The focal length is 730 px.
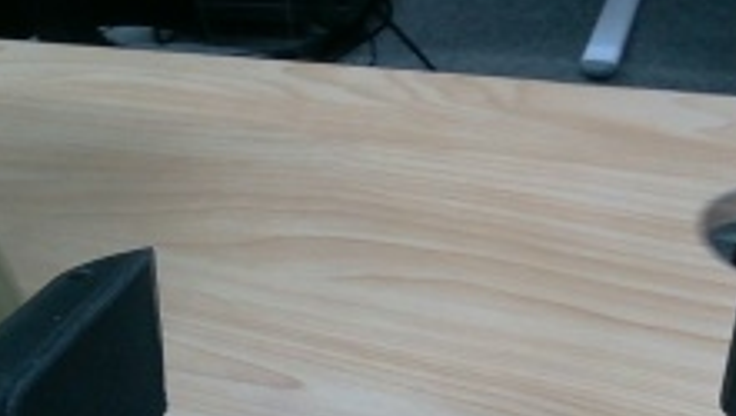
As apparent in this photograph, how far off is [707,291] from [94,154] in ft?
0.907

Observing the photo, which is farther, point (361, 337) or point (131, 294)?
point (361, 337)

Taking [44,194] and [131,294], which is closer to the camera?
[131,294]

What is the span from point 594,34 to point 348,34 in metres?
0.527

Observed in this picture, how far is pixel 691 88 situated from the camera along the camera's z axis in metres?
1.375

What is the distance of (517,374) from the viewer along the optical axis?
0.735 ft

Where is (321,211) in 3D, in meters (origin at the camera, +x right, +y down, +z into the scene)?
(-0.019, 0.002, 0.297)

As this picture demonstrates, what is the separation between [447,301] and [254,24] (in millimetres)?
1405

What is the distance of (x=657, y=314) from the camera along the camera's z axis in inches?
9.19

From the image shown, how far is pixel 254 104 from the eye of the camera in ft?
1.205

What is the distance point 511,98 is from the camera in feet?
1.119

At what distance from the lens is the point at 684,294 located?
238mm

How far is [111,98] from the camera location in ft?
1.288

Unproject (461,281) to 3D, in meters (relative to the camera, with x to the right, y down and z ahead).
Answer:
(0.033, 0.026, 0.258)

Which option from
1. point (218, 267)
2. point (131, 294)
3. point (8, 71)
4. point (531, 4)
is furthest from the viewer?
point (531, 4)

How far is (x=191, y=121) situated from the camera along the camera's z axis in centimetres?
36.5

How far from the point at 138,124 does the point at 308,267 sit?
14.9cm

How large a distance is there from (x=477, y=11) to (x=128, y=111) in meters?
1.443

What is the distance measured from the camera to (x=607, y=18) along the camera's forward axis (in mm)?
1529

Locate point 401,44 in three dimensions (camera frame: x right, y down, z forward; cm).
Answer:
(7.5, -36.1, 164.4)

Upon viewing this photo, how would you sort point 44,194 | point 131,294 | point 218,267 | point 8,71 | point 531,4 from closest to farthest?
point 131,294
point 218,267
point 44,194
point 8,71
point 531,4

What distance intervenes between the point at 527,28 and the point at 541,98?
1364 millimetres

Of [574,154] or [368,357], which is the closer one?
[368,357]
